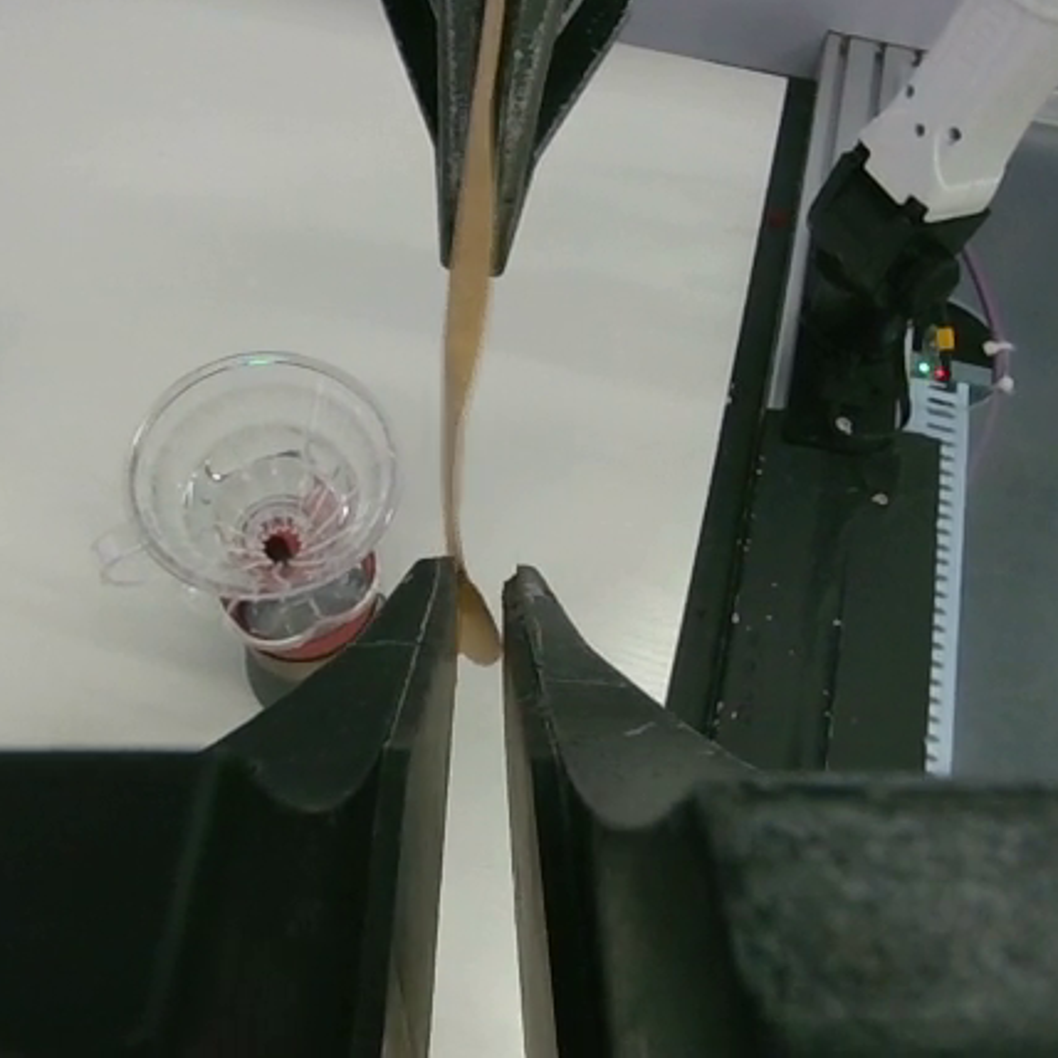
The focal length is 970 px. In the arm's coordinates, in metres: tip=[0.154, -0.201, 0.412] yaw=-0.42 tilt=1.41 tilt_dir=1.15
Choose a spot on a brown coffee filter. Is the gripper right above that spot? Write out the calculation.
Brown coffee filter: at (473, 241)
Where the gripper would land: (490, 902)
Gap right in the picture ≈ 0.000 m
Gap up in the picture ≈ 0.048 m
Picture right, in the arm's axes = (cos(yaw), sin(yaw)) = (cos(-0.42), sin(-0.42)) = (0.913, -0.408)
Picture up, in the arm's axes = (-sin(yaw), cos(yaw)) = (0.408, 0.913)
Move = gap right · picture right + gap up · picture up = 0.000 · (0.913, -0.408) + 0.048 · (0.408, 0.913) = (0.020, 0.044) m
New position = tip + move = (0.154, -0.201) + (0.020, 0.044) = (0.174, -0.157) m
Length of the move = √(0.020² + 0.044²) = 0.048 m
Lined up (within 0.02 m)? 0.048 ≥ 0.02, so no
